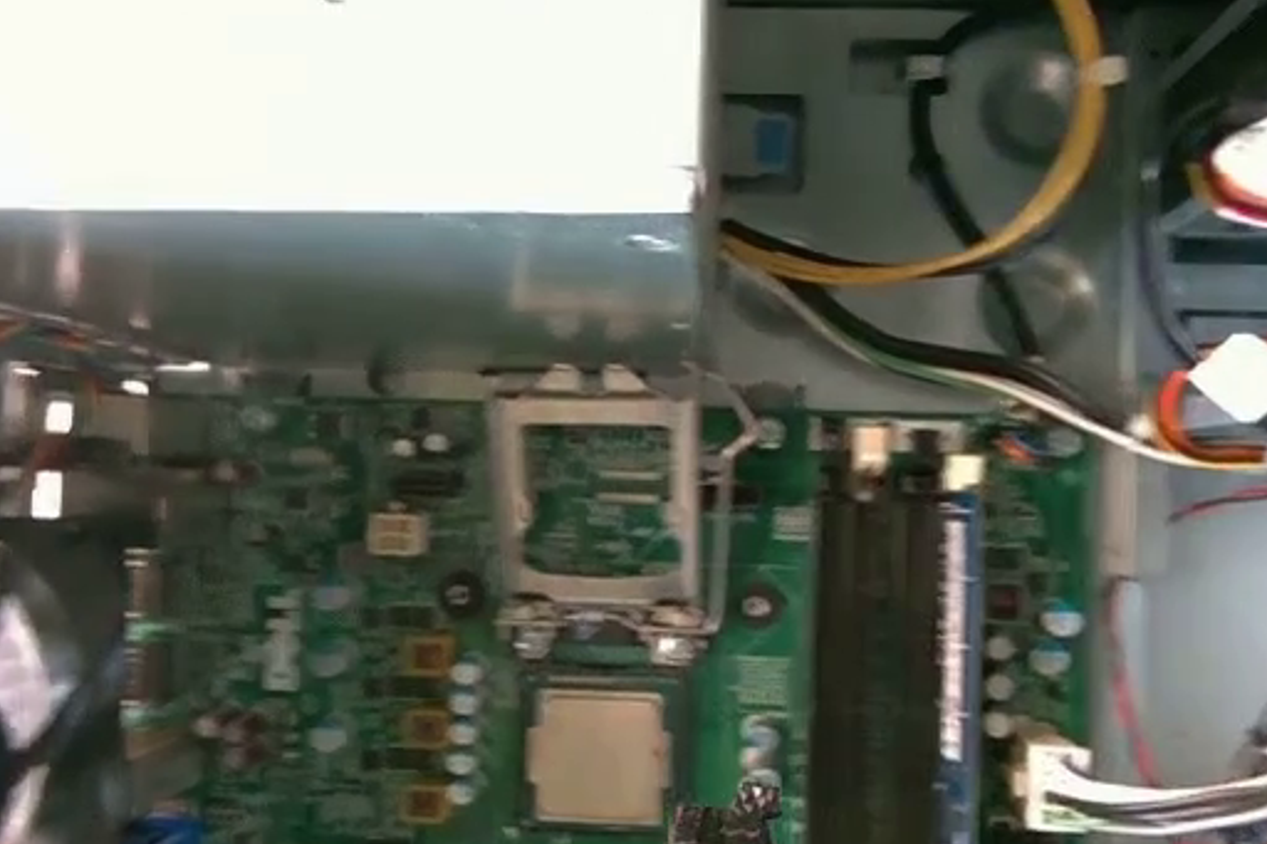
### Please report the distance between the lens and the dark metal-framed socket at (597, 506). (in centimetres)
Roughly 25 centimetres from the viewpoint.

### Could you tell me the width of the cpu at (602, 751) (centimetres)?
I'd put it at 4 centimetres.

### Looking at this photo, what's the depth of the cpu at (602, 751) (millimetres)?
Estimated at 240 millimetres.

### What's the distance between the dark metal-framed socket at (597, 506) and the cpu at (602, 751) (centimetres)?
Roughly 6 centimetres.

